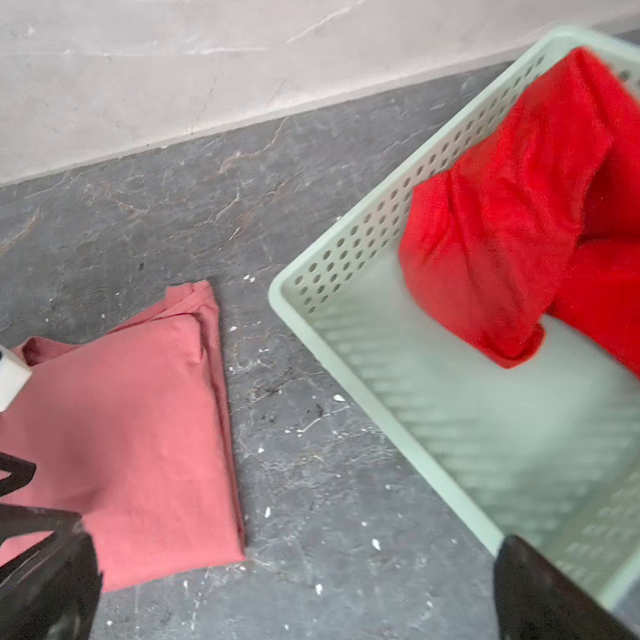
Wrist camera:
The bright scarlet t-shirt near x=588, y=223 sits on which side of the fingers, left or right? right
Would moving the gripper 4 in in its pointing direction leave it still before the bright scarlet t-shirt? Answer yes or no. yes
Check whether the end effector's approach axis comes within 2 in of the pale green basket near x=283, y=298. Answer yes or no. yes
What's the approach distance from the fingertips to the pale green basket? Give it in inches. 8.3 in
